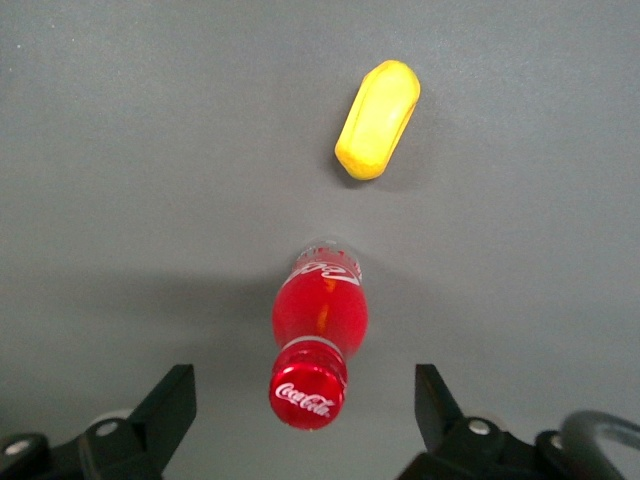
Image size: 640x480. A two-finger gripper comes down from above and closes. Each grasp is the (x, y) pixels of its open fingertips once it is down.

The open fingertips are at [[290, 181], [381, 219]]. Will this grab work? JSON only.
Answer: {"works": false, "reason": "misses"}

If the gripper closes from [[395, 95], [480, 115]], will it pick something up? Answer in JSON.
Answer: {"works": false, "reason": "finger_hits_object"}

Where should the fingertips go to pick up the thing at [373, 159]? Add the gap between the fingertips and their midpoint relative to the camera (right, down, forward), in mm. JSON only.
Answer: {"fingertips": [[336, 108], [413, 142]], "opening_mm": 61, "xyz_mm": [36, -84, 280]}

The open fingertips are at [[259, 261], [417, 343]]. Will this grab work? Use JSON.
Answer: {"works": false, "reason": "slips"}

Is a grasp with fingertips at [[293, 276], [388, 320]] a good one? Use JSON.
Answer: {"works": false, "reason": "slips"}

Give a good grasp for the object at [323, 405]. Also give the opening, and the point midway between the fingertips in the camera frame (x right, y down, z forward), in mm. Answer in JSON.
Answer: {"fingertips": [[268, 326], [360, 370]], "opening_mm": 42, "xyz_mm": [-4, 44, 158]}

